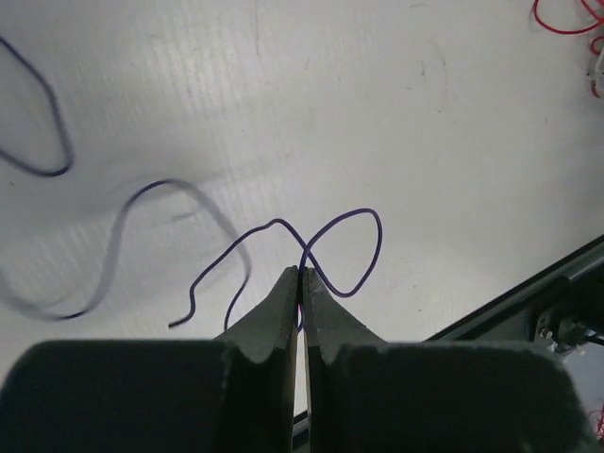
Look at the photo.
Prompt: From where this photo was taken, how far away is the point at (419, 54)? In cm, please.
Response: Looks like 21.3 centimetres.

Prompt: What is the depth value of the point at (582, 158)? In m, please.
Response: Close to 0.334 metres.

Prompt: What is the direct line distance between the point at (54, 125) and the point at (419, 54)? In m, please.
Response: It comes to 0.189 metres.

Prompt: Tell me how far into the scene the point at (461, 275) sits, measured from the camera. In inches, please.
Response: The depth is 12.7 inches.

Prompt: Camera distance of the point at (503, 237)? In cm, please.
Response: I'd estimate 32.9 centimetres.

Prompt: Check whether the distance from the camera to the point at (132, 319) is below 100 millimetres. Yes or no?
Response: No

